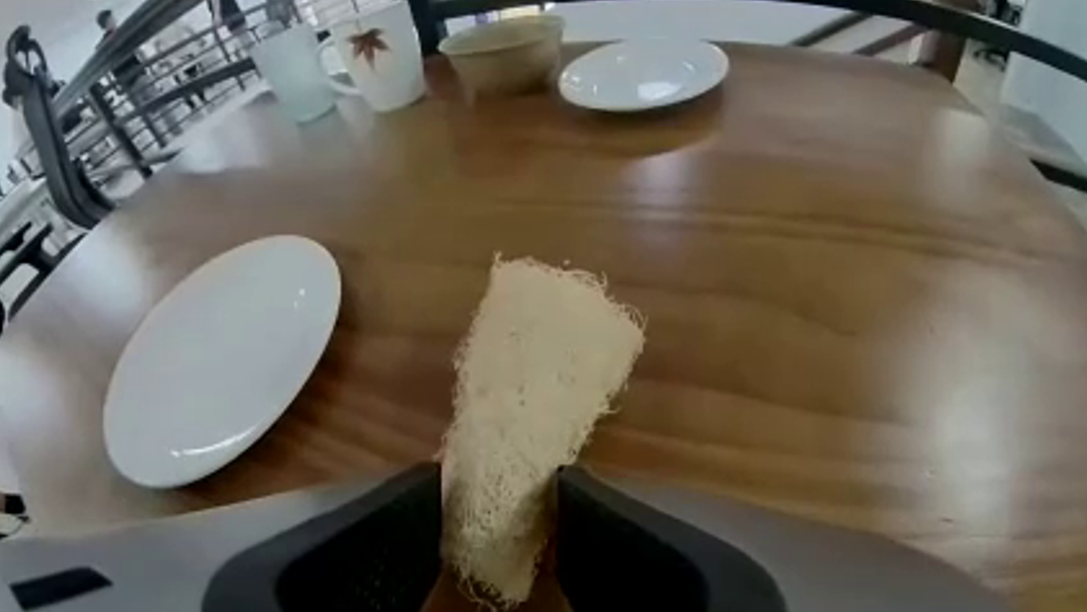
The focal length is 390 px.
Q: Measured side to side, is the pale loofah sponge at x=551, y=347 larger than 6 cm? Return a boolean.
A: false
